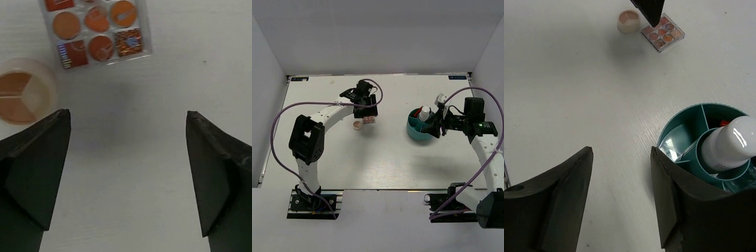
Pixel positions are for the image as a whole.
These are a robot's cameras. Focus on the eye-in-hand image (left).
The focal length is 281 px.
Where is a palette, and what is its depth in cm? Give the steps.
Position in the image: (92, 18)
Edge pixels: (46, 26), (145, 9)
Span in pixels = √((145 − 46)² + (26 − 9)²) = 100 px
Actual span ≈ 7.1 cm
Distance = focal length × actual span ÷ span in pixels = 281 × 7.1 ÷ 100 = 20.0 cm
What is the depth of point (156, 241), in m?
0.299
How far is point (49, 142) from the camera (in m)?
0.116
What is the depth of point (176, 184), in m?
0.275
